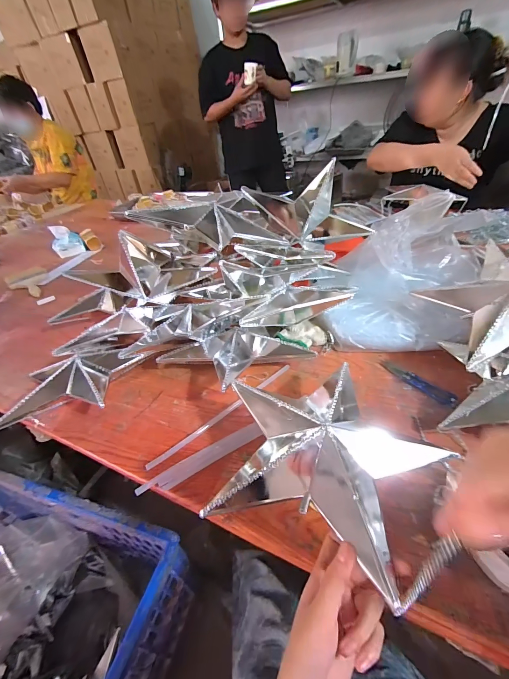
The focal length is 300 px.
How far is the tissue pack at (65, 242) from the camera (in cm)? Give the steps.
Edges: (51, 246), (85, 246)
Real span parallel to the image plane ≈ 12.6 cm
Span in the image = 85 - 51 = 34 px
Distance = focal length · real span / span in the image = 300 · 12.6 / 34 = 111.2 cm
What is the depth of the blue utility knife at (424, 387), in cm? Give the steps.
Edges: (380, 364), (457, 404)
Real span parallel to the image plane ≈ 13.7 cm
Span in the image = √((457 - 380)² + (404 - 364)²) = 87 px
Distance = focal length · real span / span in the image = 300 · 13.7 / 87 = 47.2 cm
